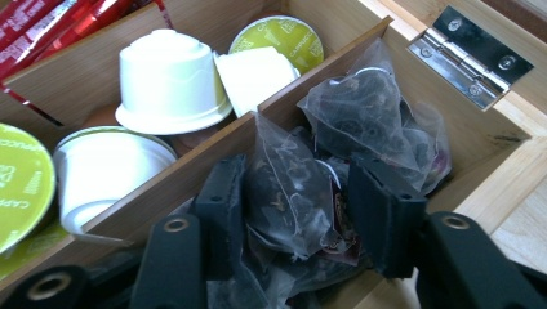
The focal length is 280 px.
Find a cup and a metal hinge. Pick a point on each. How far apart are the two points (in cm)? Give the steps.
Cup: pixel (176, 103), depth ≈ 11.4 cm
Metal hinge: pixel (475, 62), depth ≈ 10.9 cm
Gap across the image ≈ 12.0 cm
Depth gap = 11.4 - 10.9 = 0.5 cm
Straight-line distance = √(gap across the image² + depth gap²) = √(12.0² + 0.5²) = 12.0 cm
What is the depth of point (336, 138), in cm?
10.3
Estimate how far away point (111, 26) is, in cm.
11.6
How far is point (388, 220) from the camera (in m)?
0.067
